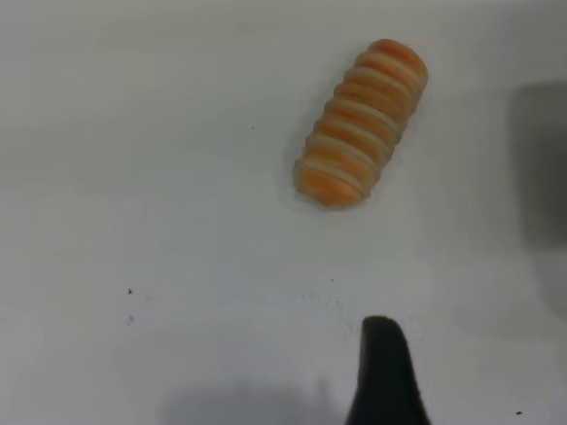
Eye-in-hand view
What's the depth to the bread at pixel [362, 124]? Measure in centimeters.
45.5cm
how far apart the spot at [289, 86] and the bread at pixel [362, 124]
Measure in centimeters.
8.8cm
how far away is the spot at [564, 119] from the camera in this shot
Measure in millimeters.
501mm
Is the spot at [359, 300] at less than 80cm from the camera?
yes
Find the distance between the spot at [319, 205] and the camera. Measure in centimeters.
47.5cm
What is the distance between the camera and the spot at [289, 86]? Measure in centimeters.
50.9cm
